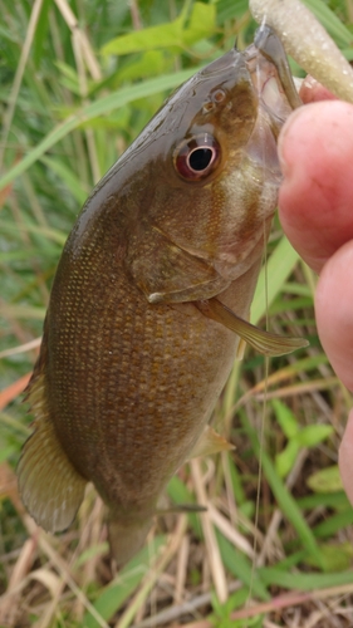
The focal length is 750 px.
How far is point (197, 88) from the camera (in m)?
0.160
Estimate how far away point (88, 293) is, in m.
0.173
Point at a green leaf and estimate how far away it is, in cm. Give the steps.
Position in the image: (284, 498)
Endpoints: (243, 420), (319, 563)
Apparent size = sqrt((319 - 243)**2 + (563 - 420)**2) = 162 px
True size ~ 5.5 cm
Distance = focal length * true size / apparent size = 750 * 5.5 / 162 = 25.5 cm
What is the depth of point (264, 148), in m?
0.156
